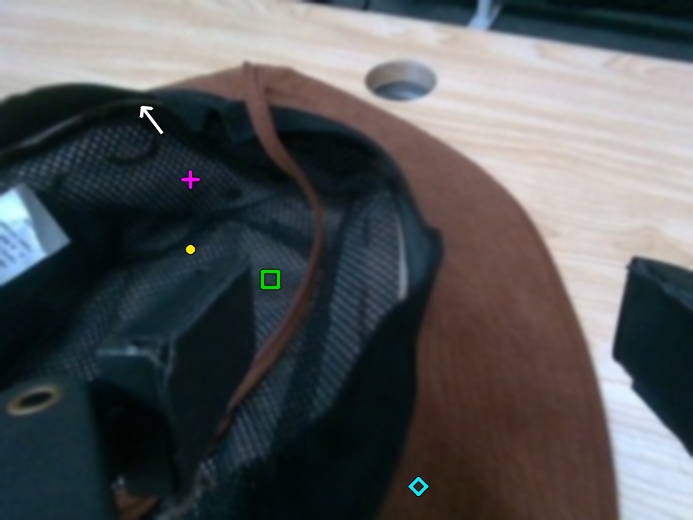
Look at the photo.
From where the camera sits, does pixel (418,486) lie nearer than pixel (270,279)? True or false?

true

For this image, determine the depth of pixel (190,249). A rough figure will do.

229 millimetres

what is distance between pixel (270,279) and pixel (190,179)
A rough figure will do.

59 millimetres

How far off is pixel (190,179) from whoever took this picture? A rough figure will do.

221 millimetres

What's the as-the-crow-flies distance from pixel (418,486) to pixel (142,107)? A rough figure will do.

183 millimetres

